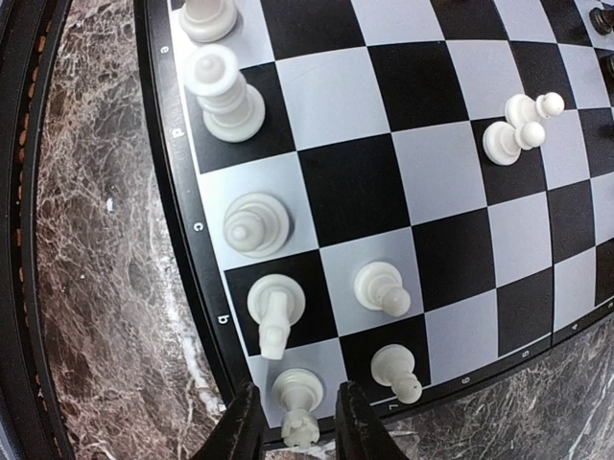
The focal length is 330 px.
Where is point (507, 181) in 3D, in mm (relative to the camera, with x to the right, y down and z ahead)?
(78, -18, 104)

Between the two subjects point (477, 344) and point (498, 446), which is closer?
point (477, 344)

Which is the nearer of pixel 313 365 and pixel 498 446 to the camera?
pixel 313 365

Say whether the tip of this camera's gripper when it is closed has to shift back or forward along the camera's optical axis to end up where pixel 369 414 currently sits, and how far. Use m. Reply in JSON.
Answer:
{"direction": "back", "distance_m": 0.021}

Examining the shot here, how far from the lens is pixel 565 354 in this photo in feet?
0.433

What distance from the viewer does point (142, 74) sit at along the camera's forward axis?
0.319 ft

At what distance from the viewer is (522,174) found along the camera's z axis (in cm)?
10.4

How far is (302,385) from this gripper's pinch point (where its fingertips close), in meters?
0.014

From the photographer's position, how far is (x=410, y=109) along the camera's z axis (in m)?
0.101

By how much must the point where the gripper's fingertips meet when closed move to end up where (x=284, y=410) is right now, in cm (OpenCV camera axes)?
(-0.5, 1.4, 1.5)

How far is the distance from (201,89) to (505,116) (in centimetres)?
10.7

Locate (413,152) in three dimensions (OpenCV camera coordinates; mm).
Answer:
(38, -26, 102)

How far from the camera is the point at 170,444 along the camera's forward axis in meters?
0.127

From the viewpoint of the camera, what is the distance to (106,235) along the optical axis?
0.117m

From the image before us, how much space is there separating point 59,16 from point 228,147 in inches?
4.77

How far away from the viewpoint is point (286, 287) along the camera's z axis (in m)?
0.096

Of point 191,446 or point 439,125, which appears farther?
point 191,446

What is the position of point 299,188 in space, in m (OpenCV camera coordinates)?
(0.001, -0.013, 0.102)

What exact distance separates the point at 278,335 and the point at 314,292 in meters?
0.032

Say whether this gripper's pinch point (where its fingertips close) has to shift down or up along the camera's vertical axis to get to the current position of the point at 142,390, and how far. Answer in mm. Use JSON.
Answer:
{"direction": "down", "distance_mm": 19}

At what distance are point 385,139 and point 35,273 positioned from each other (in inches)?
6.20

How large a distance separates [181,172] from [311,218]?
44 millimetres

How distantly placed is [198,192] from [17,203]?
4.04 inches

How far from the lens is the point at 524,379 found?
132 mm

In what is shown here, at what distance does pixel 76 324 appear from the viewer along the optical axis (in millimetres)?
120
